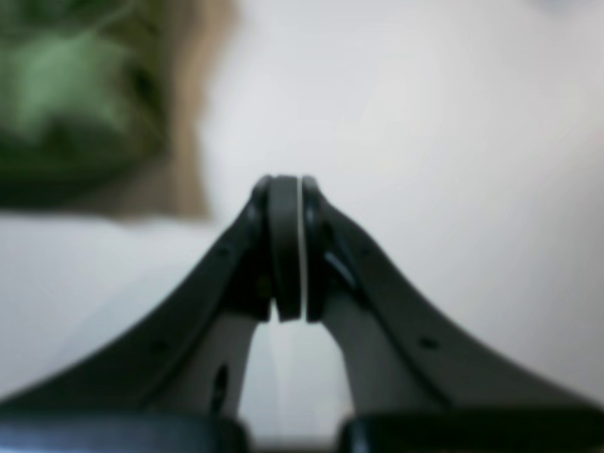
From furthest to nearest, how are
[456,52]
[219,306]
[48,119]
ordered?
[456,52] → [48,119] → [219,306]

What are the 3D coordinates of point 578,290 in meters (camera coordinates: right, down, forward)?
(0.130, 0.030, 0.162)

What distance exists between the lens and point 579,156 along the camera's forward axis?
0.17m

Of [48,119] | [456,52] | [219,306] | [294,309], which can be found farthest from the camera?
[456,52]

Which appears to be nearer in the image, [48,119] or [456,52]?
[48,119]

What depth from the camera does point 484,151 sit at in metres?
0.17

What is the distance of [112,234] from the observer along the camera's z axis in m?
0.15

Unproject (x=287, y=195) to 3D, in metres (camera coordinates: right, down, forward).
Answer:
(-0.004, -0.008, 0.094)

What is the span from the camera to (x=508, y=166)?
6.59 inches

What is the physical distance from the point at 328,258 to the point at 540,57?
17.3 centimetres

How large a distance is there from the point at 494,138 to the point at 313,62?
0.10m

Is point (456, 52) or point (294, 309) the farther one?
point (456, 52)

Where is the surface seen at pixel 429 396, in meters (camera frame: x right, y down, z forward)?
(0.018, 0.024, 0.048)

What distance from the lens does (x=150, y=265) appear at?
0.491 feet

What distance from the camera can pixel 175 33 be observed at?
6.53 inches

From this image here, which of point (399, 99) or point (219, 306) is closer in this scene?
point (219, 306)

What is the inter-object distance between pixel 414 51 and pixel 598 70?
97 millimetres

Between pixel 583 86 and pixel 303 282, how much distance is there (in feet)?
0.61

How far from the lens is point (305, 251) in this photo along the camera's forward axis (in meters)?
0.09

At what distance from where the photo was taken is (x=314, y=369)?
0.15 m

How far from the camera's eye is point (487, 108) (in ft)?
0.56

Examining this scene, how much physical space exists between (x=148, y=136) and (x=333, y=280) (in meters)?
0.11
